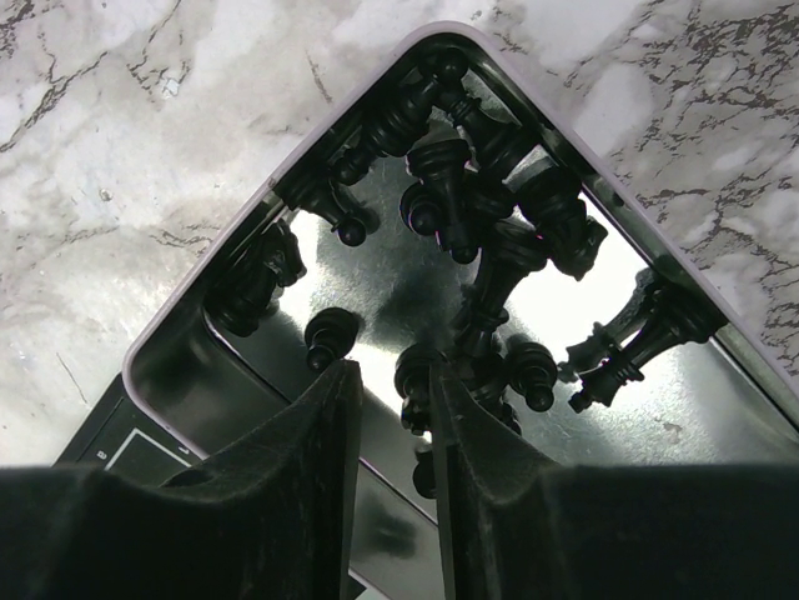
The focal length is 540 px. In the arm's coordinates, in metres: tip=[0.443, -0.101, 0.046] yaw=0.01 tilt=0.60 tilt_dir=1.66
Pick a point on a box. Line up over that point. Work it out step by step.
Box: at (704, 400)
Where the gripper would land: (401, 339)
Offset right in the picture ≈ 0.099 m
Offset up in the picture ≈ -0.020 m
Picture right, in the arm's axes = (cos(yaw), sin(yaw)) = (cos(0.01), sin(0.01)) = (1.000, 0.010)
Picture up, in the arm's axes = (-sin(yaw), cos(yaw)) = (-0.010, 1.000)
Move = offset right * picture right + offset up * picture up = 0.099 * (1.000, 0.010) + (-0.020) * (-0.010, 1.000) = (0.099, -0.019) m
Target = tip + move = (0.443, -0.101) + (0.099, -0.019) = (0.542, -0.120) m
Distance to move = sqrt(0.099^2 + (-0.019)^2) = 0.101 m
Already lined up (within 0.02 m)? 0.101 >= 0.02, so no
